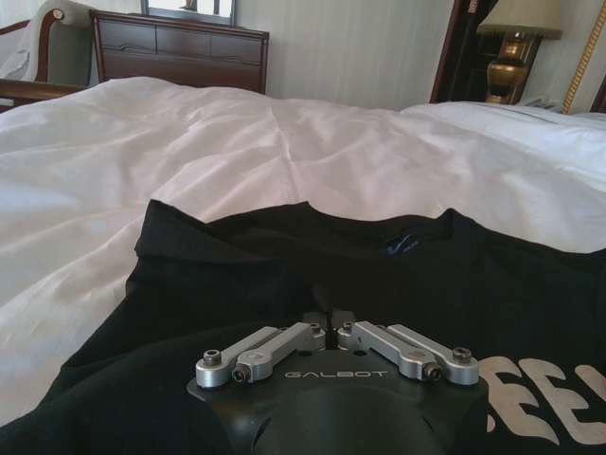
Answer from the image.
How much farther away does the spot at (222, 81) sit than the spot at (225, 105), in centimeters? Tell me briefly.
The gap is 176.8 cm.

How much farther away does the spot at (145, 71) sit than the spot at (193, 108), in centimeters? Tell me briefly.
The gap is 165.1 cm.

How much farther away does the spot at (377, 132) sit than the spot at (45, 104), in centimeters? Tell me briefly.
The gap is 25.8 cm.

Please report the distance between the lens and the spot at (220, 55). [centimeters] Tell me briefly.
Looks like 262.1 cm.

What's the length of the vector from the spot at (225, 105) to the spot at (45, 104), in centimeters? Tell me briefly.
Around 39.1 cm, point to point.

